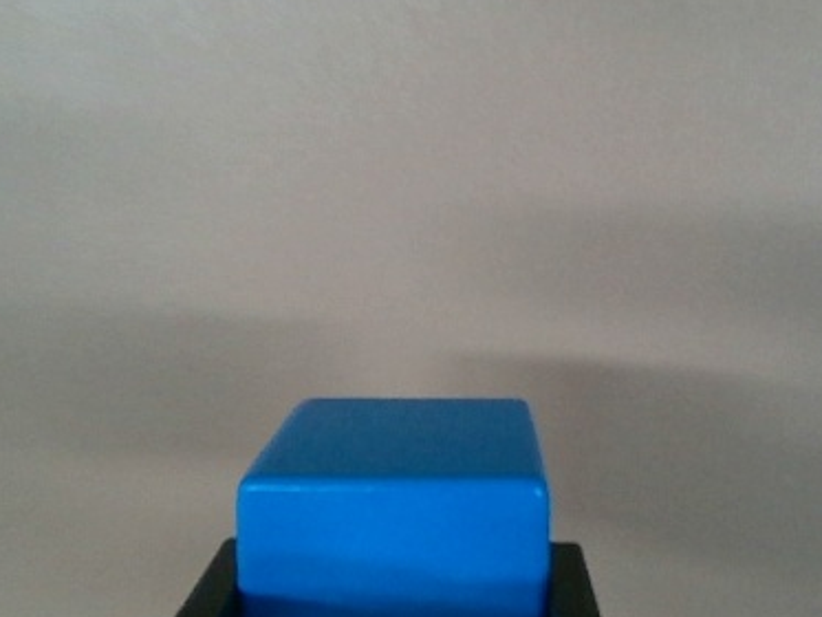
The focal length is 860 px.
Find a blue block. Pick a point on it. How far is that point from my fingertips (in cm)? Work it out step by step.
Where the fingertips would meet: at (407, 589), depth ~ 16.4 cm
Blue block: at (393, 516), depth ~ 13.0 cm
Ahead = object depth - fingertip depth = 13.0 - 16.4 = -3.4 cm
Right of the fingertips ~ 0.0 cm
Down from the fingertips ~ -2.3 cm
Total distance = sqrt(ahead**2 + right**2 + down**2) = sqrt((-3.4)**2 + 0.0**2 + (-2.3)**2) = 4.1 cm
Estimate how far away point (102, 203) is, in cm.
27.3
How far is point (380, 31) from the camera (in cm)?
25.7
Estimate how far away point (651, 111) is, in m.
0.26
